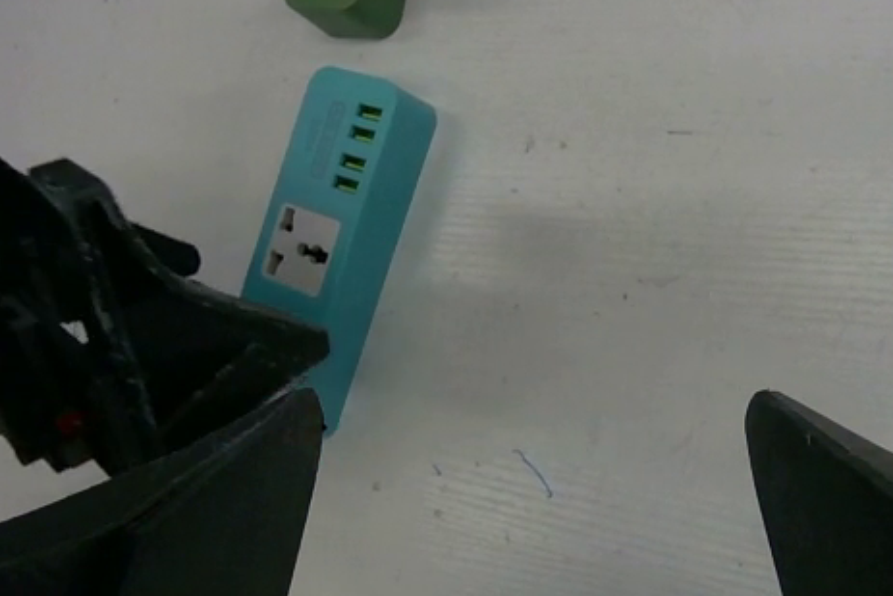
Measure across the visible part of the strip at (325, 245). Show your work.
Physical size: about 5.7 cm
Edge pixels: (263, 225), (389, 267)
Size in pixels = sqrt((389 - 263)^2 + (267 - 225)^2) = 133 px
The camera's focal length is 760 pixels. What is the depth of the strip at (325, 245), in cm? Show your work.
Distance = focal length * physical size / size in pixels = 760 * 5.7 / 133 = 32.6 cm
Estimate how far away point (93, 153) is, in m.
0.418
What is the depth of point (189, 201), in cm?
38.7
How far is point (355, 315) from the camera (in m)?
0.325
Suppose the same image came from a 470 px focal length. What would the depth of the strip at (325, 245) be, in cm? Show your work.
Distance = focal length * physical size / size in pixels = 470 * 5.7 / 133 = 20.1 cm
